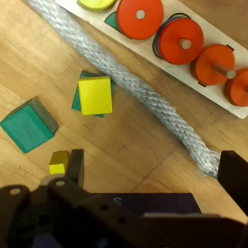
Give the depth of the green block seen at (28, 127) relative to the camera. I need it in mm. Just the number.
210
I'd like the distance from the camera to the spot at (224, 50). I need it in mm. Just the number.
222
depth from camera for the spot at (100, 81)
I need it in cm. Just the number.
20.5
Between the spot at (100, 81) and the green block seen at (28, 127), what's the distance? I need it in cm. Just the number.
7.3
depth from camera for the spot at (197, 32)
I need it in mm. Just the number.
206
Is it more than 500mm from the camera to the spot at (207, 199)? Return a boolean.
false
